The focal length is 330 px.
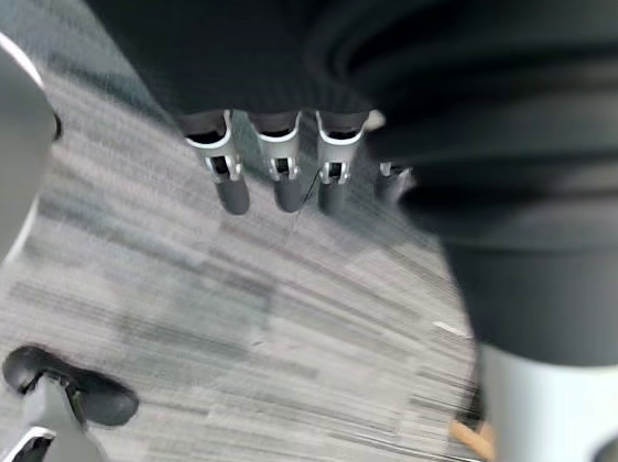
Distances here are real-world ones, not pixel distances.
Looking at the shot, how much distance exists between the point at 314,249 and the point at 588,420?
625 mm

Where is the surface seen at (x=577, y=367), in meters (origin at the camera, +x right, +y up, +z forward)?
(0.048, -0.025, 0.060)

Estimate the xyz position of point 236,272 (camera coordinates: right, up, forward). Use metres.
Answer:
(-0.138, -0.078, 0.631)

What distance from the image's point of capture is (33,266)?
52.1cm

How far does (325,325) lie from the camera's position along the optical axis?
0.728m

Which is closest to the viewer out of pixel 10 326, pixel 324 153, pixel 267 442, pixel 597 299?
pixel 597 299

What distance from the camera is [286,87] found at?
77 mm

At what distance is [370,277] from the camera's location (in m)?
0.749

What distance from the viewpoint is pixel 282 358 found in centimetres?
69.9

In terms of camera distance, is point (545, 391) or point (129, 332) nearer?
point (545, 391)

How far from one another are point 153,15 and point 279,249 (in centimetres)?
60.0

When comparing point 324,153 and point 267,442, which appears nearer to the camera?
point 324,153

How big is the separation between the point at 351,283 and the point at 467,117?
2.290ft

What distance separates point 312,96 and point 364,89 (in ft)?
0.055

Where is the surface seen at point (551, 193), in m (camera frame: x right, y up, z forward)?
(0.037, 0.006, 0.052)

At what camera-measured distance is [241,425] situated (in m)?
0.679

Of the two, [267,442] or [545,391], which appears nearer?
[545,391]

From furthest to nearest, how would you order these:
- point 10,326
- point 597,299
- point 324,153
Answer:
1. point 10,326
2. point 324,153
3. point 597,299

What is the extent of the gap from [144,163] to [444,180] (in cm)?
58.1

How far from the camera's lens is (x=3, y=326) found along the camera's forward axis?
0.515 m

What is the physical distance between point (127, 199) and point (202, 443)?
0.489 m

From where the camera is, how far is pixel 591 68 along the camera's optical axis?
0.045 metres

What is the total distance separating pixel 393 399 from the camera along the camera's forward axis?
2.721 ft
